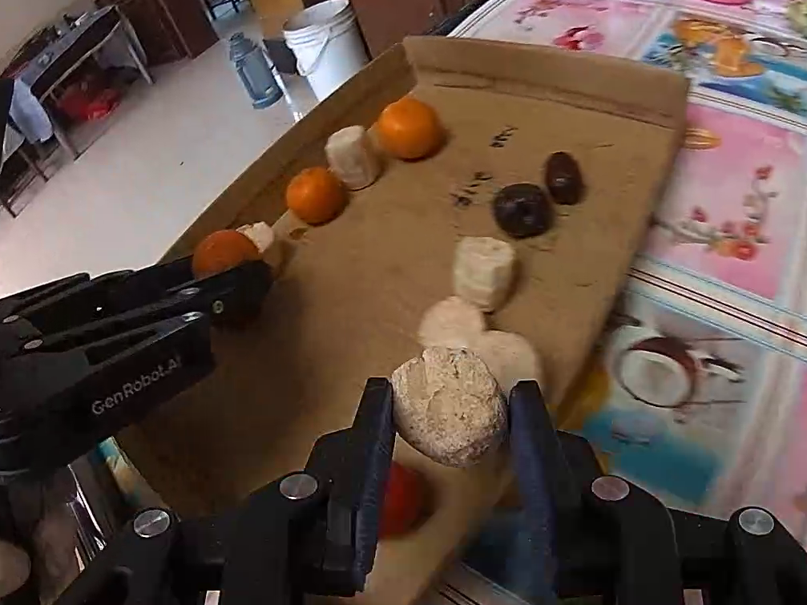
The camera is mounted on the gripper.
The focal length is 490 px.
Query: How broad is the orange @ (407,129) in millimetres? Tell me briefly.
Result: About 35 millimetres.
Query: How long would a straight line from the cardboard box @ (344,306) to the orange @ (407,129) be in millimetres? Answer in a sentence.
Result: I get 106 millimetres.
